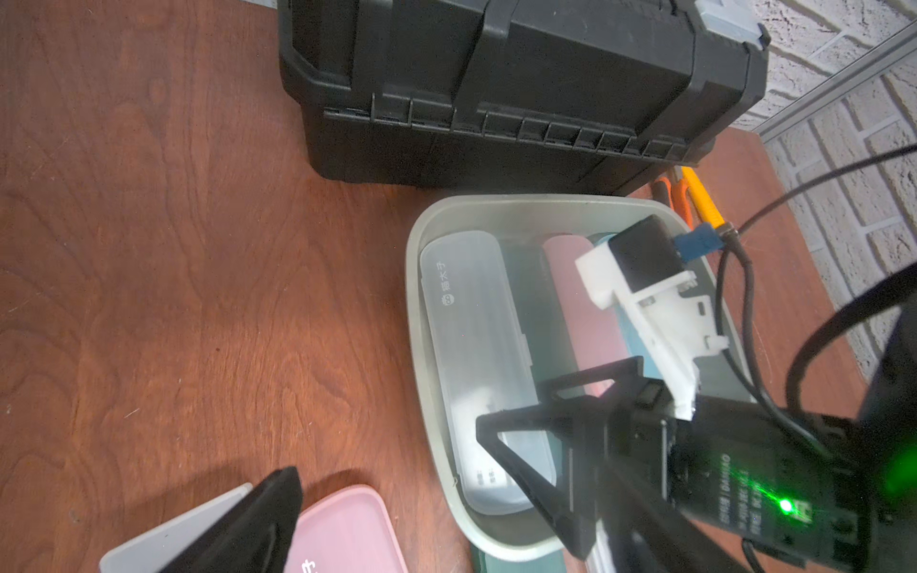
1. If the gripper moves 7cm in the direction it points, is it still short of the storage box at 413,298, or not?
yes
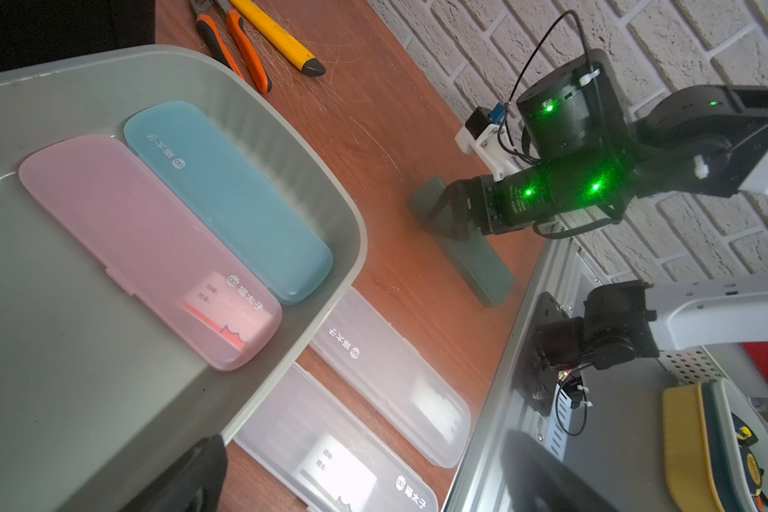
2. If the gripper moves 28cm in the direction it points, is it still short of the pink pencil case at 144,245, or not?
no
